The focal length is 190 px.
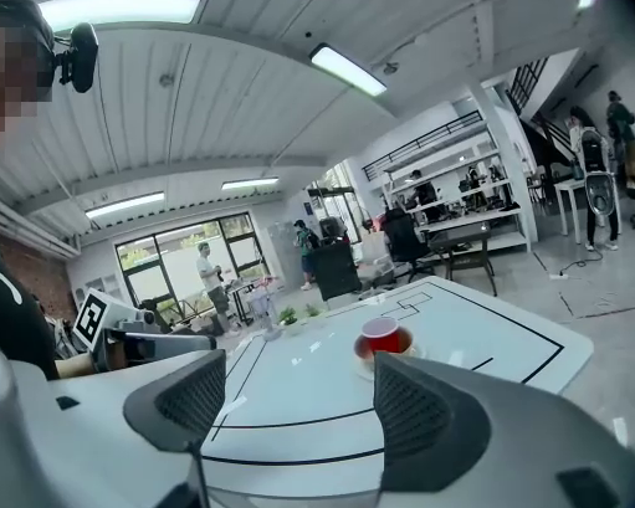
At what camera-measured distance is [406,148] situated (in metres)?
7.334

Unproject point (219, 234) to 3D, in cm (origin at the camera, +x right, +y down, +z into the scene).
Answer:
(-244.6, -52.2, 430.6)

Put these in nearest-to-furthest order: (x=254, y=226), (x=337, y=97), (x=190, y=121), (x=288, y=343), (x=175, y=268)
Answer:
(x=288, y=343) < (x=190, y=121) < (x=337, y=97) < (x=175, y=268) < (x=254, y=226)

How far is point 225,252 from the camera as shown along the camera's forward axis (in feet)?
14.239

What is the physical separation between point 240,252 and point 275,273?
1.073 m

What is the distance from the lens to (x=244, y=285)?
3.245m

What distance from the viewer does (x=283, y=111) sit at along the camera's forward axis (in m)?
2.210

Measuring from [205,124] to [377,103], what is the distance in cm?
250.7

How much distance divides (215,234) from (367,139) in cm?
408.8

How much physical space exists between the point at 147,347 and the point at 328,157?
4.753m

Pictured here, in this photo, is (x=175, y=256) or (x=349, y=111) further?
(x=175, y=256)

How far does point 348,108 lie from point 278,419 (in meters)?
3.575

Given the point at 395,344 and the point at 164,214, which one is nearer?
the point at 395,344

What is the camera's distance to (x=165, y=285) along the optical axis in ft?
11.084

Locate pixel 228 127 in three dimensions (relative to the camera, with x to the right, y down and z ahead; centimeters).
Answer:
(-112.5, -169.4, 204.6)

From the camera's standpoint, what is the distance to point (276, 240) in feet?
15.570

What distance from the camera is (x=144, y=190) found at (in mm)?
2281

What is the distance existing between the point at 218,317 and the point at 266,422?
10.429 feet

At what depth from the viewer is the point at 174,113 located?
1391 mm

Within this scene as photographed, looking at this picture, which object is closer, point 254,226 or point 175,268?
point 175,268

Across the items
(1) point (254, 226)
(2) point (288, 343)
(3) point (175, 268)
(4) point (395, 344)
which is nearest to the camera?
(4) point (395, 344)

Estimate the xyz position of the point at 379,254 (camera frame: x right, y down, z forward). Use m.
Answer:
(0.848, -0.003, 2.538)

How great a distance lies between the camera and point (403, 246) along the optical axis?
2871mm
